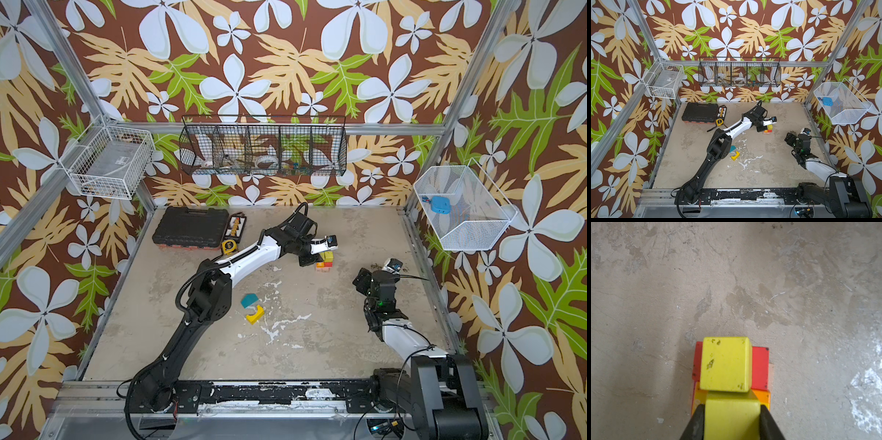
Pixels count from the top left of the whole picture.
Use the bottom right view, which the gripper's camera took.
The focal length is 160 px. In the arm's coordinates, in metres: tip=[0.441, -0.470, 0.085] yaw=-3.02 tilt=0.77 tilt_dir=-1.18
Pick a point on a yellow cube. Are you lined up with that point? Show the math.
Yellow cube: at (725, 364)
Where the gripper would land if lowered vertically: (730, 416)
Offset right in the image ≈ -0.001 m
Offset up in the image ≈ 0.028 m
Image right, in the arm's axes = (cos(yaw), sin(yaw)) = (cos(-3.02), sin(-3.02)) = (-0.993, -0.121)
Image up, in the arm's axes = (-sin(yaw), cos(yaw)) = (0.121, -0.993)
Move = offset right × image right + offset up × image up = -0.001 × (-0.993, -0.121) + 0.028 × (0.121, -0.993) = (0.004, -0.028) m
Target = tip + move = (0.441, -0.470) + (0.004, -0.028) = (0.445, -0.498) m
Distance to move = √(0.004² + (-0.028)²) = 0.028 m
Lined up (within 0.02 m)? 0.028 ≥ 0.02, so no
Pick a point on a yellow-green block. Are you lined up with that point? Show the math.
Yellow-green block: at (731, 430)
Where the gripper would land if lowered vertically: (730, 416)
Offset right in the image ≈ 0.004 m
Offset up in the image ≈ -0.003 m
Image right, in the arm's axes = (cos(yaw), sin(yaw)) = (cos(-3.02), sin(-3.02)) = (-0.993, -0.121)
Image up, in the arm's axes = (-sin(yaw), cos(yaw)) = (0.121, -0.993)
Move = offset right × image right + offset up × image up = 0.004 × (-0.993, -0.121) + (-0.003) × (0.121, -0.993) = (-0.004, 0.002) m
Target = tip + move = (0.441, -0.470) + (-0.004, 0.002) = (0.437, -0.468) m
Distance to move = √((-0.004)² + 0.002²) = 0.004 m
Lined up (within 0.02 m)? 0.004 < 0.02, so yes
